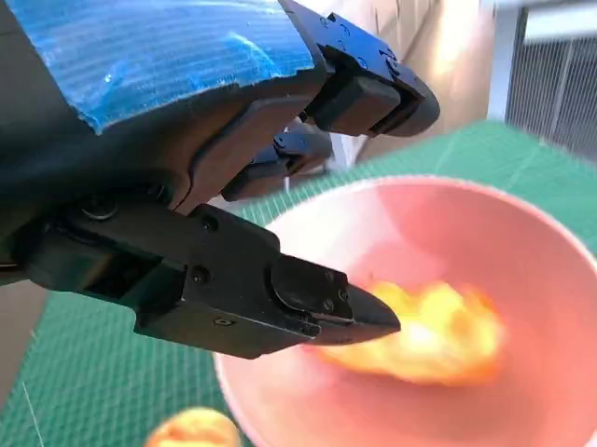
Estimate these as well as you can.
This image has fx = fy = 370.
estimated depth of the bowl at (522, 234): 21.2 cm
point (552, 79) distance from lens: 95.0 cm
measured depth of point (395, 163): 44.2 cm
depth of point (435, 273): 26.3 cm
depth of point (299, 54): 7.1 cm
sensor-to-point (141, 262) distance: 6.8 cm
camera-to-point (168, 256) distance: 6.8 cm
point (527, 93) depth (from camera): 100.2 cm
